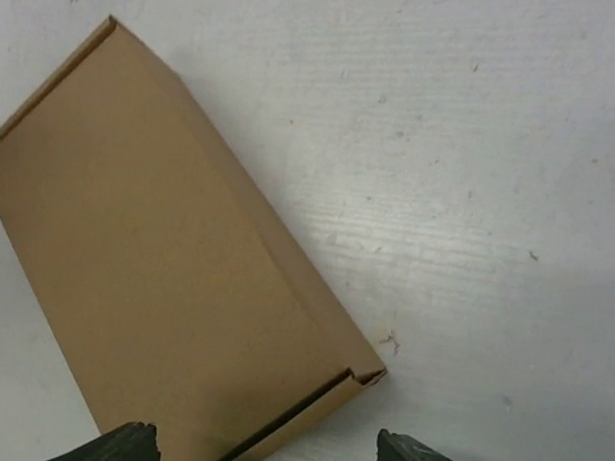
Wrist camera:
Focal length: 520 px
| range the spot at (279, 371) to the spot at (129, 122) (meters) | 0.113 |
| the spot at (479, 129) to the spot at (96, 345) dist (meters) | 0.167 |
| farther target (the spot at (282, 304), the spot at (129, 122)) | spot at (129, 122) |
